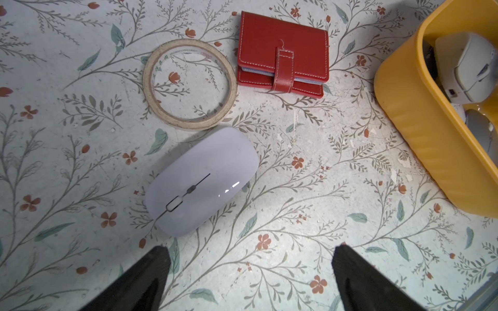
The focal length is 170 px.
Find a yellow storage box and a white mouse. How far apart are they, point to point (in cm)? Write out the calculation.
Yellow storage box: pixel (422, 114), depth ≈ 18.6 cm
White mouse: pixel (203, 179), depth ≈ 15.2 cm
Difference across the image ≈ 23.3 cm
Depth difference = 18.6 - 15.2 = 3.4 cm
Straight-line distance = sqrt(difference across the image^2 + depth difference^2) = sqrt(23.3^2 + 3.4^2) = 23.5 cm
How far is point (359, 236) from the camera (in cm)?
20.0
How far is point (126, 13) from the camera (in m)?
0.184
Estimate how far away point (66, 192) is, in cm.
15.3
